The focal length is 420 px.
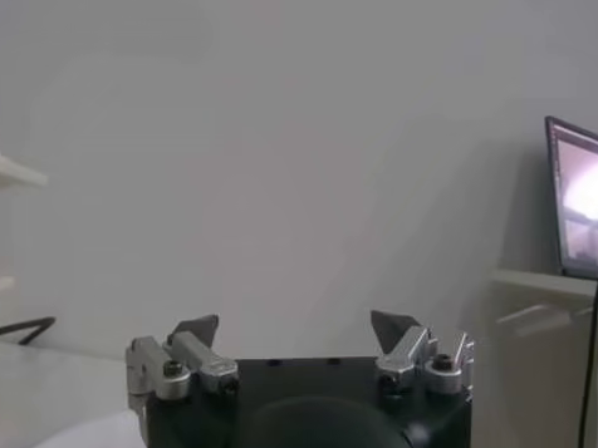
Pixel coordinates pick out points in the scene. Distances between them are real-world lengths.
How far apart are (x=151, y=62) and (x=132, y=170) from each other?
14.0 cm

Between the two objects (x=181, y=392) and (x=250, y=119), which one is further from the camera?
(x=250, y=119)

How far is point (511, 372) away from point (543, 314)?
0.143 meters

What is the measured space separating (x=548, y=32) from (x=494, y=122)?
0.197 meters

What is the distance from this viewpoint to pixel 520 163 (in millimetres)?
683

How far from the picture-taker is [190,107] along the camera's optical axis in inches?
21.06

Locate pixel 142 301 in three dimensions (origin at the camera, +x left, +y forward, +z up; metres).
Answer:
(0.197, 0.511, -0.098)

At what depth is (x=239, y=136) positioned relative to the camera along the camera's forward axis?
55.1cm

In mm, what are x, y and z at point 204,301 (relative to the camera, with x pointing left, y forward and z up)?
(123, 531, -101)

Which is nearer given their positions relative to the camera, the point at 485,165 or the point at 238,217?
the point at 238,217

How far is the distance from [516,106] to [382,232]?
1.053ft

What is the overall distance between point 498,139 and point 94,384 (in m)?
0.660

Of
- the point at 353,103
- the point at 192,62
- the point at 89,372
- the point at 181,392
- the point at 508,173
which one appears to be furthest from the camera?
the point at 508,173

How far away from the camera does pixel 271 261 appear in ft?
1.829

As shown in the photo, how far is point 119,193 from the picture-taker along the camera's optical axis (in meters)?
0.510

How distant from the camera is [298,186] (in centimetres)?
57.1

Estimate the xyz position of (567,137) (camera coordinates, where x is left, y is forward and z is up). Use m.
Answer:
(-0.424, 0.667, 0.137)

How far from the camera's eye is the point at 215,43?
21.47 inches

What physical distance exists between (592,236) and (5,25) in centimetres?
82.2

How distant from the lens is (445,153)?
64.0 centimetres

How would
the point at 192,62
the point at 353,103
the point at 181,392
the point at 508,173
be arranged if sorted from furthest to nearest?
the point at 508,173 > the point at 353,103 > the point at 192,62 > the point at 181,392

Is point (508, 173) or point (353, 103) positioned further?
point (508, 173)

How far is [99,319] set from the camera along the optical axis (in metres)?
0.497
